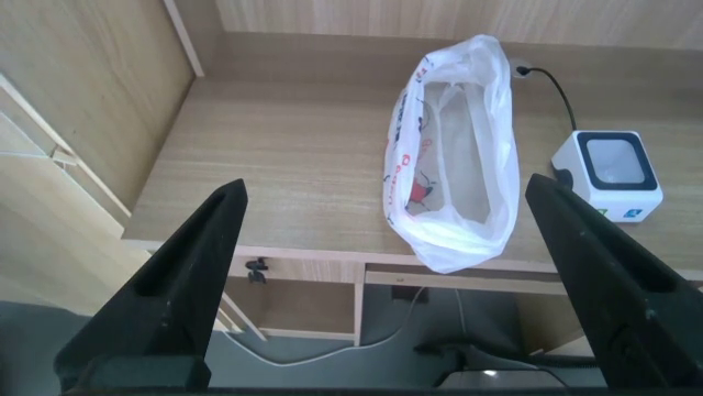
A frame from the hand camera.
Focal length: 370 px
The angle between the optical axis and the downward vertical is 35°.
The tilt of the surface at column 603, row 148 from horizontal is 9°.
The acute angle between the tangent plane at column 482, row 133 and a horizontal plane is 80°.
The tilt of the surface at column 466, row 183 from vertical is 83°.
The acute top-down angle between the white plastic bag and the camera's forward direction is 7°.
